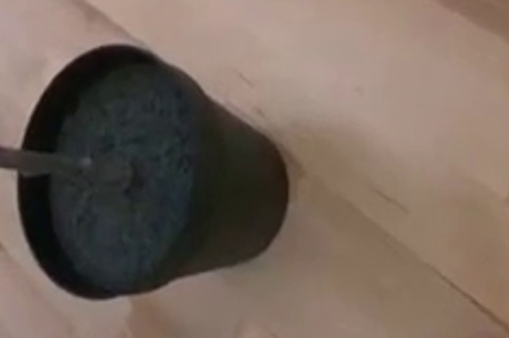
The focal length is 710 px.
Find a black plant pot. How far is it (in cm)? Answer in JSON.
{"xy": [171, 221], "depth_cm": 32.9}
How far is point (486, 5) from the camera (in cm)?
35.1
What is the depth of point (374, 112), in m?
0.378
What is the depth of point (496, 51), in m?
0.347
